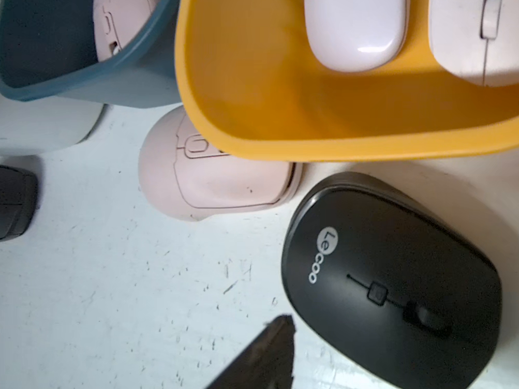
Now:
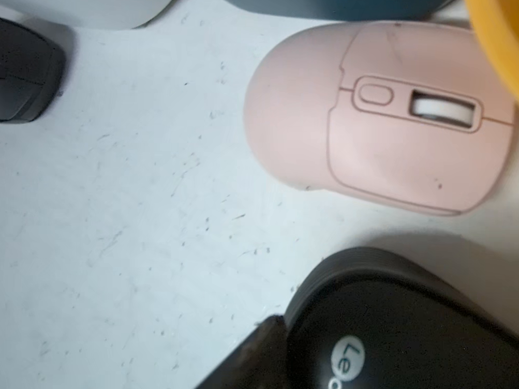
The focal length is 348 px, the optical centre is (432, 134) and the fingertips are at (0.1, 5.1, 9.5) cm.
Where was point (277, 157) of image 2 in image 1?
[163, 205]
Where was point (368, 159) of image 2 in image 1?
[204, 187]
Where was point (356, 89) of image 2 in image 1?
[186, 146]
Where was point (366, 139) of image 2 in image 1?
[199, 175]
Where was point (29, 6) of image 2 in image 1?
out of view
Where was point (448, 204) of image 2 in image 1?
[261, 200]
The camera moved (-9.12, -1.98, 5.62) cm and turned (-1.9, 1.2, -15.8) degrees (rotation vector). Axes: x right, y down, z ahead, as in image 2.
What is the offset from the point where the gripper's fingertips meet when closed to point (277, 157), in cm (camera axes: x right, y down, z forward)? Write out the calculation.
In image 1: (163, 205)
Lens distortion: small
Without the rotation = (163, 205) rotated by (1.9, -1.2, 15.8) degrees = (144, 117)
Shift in x = 144 − 277 = -133 px
Pixels from centre = 144 − 432 = -288 px
Depth = (focal length × move right − pixels from centre × move ahead) ÷ shift = (348 × (-9.12) − (-288) × 5.62) ÷ (-133) = (-3173.76 − (-1618.56)) ÷ (-133) = -1555.2 ÷ (-133) = 11.7 cm
Right of the camera = (x − centre x) × depth ÷ focal length = (277 − 432) × 11.7 ÷ 348 = -5.2 cm
Down from the camera = (y − centre y) × depth ÷ focal length = (157 − 134) × 11.7 ÷ 348 = 0.8 cm
From the fingertips = (right, down, depth) − fingertips = (-5.2, 0.8, 11.7) − (0.1, 5.1, 9.5) = (-5.3, -4.3, 2.2) cm
Is that point where the fingertips would close? no
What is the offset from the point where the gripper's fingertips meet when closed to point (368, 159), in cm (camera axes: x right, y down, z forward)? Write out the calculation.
In image 1: (204, 187)
Lens distortion: small
Without the rotation = (204, 187) rotated by (1.9, -1.2, 15.8) degrees = (190, 110)
Shift in x = 190 − 368 = -178 px
Pixels from centre = 190 − 432 = -242 px
Depth = (focal length × move right − pixels from centre × move ahead) ÷ shift = (348 × (-9.12) − (-242) × 5.62) ÷ (-178) = (-3173.76 − (-1360.04)) ÷ (-178) = -1813.72 ÷ (-178) = 10.2 cm
Right of the camera = (x − centre x) × depth ÷ focal length = (368 − 432) × 10.2 ÷ 348 = -1.9 cm
Down from the camera = (y − centre y) × depth ÷ focal length = (159 − 134) × 10.2 ÷ 348 = 0.7 cm
From the fingertips = (right, down, depth) − fingertips = (-1.9, 0.7, 10.2) − (0.1, 5.1, 9.5) = (-2.0, -4.4, 0.7) cm
Is that point where the fingertips would close? no
